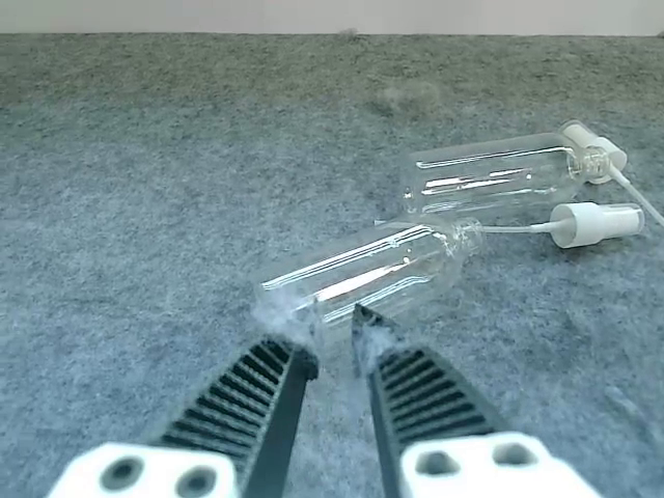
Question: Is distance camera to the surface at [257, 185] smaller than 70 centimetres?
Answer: yes

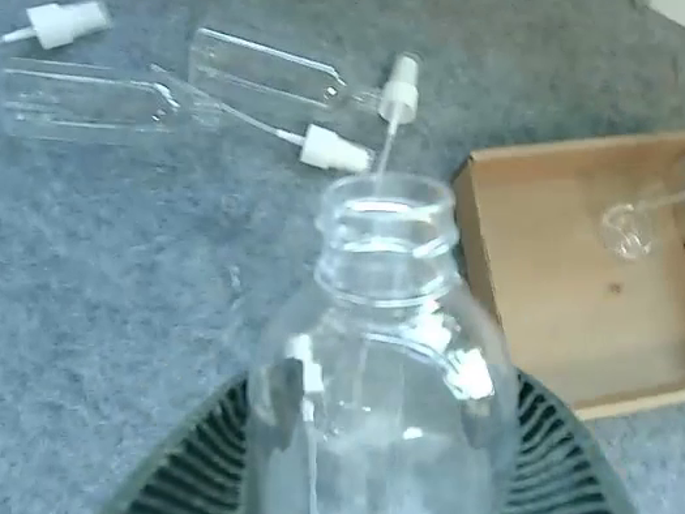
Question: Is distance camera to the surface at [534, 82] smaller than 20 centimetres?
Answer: no

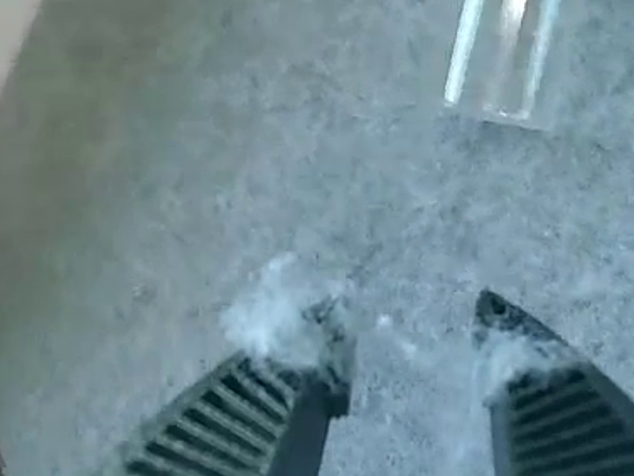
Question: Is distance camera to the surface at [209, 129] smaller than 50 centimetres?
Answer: yes

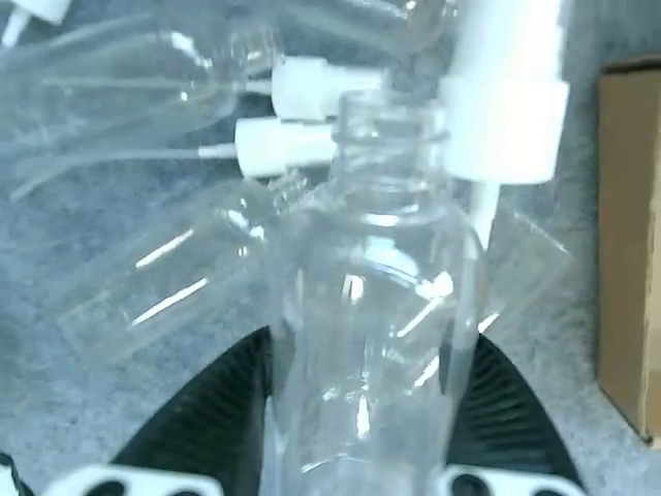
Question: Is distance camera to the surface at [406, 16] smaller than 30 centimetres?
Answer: yes

